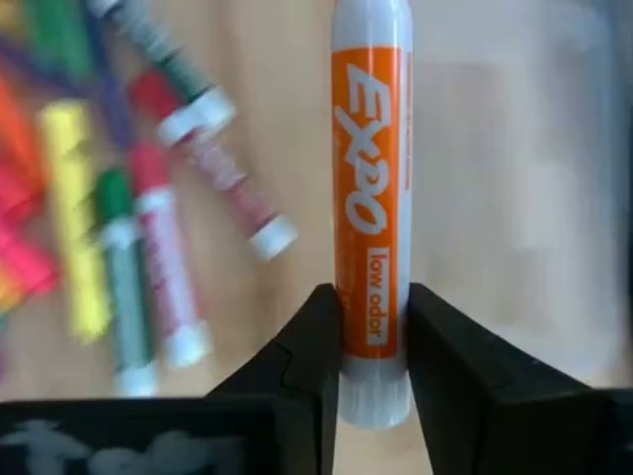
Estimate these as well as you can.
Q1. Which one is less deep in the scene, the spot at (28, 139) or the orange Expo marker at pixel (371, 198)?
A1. orange Expo marker at pixel (371, 198)

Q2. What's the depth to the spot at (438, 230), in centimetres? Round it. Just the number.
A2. 26

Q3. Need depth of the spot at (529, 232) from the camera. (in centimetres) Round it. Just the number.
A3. 27

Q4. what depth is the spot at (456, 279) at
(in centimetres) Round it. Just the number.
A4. 26

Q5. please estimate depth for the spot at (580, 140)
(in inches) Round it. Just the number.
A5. 11

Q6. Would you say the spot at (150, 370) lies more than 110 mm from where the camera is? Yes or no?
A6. yes

